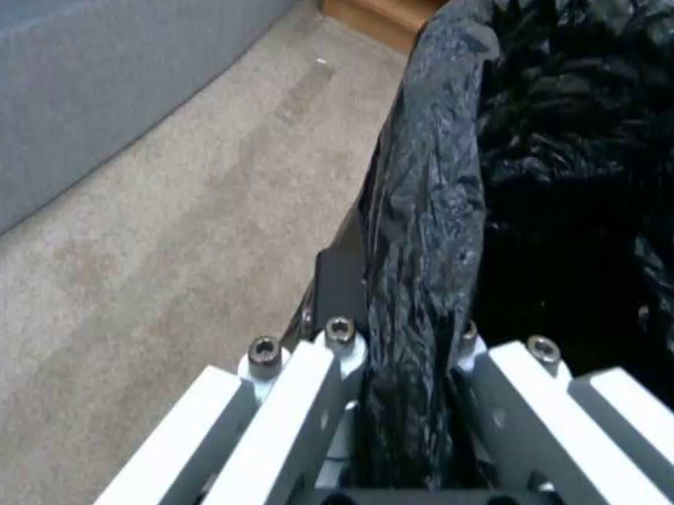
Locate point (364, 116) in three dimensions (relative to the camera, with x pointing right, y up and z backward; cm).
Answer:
(5.7, 21.1, -77.3)

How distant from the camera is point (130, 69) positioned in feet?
1.726

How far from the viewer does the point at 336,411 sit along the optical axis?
93 millimetres

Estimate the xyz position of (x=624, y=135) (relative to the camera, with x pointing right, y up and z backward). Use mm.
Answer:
(134, 41, -172)

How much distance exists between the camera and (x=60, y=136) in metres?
0.465

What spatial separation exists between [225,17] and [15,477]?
1.940 ft

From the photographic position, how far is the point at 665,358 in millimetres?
182

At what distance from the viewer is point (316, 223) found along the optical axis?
1.908ft

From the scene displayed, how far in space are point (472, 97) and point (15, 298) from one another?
19.92 inches

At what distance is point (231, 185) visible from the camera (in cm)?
58.3

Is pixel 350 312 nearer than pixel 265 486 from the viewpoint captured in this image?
No

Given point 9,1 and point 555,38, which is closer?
point 555,38

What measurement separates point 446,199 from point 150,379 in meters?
0.397

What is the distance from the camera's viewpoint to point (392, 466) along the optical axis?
0.299 feet

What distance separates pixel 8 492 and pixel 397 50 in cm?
95.6

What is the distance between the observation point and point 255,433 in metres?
0.072

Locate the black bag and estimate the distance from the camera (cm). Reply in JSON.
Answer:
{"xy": [428, 220], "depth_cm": 10.1}

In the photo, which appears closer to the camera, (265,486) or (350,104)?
(265,486)
